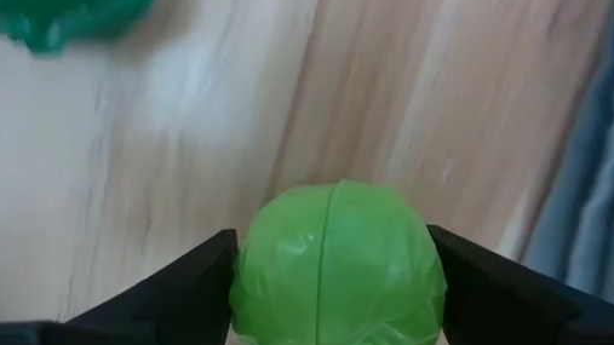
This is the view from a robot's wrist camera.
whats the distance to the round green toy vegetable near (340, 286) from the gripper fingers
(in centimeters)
Around 3.3 cm
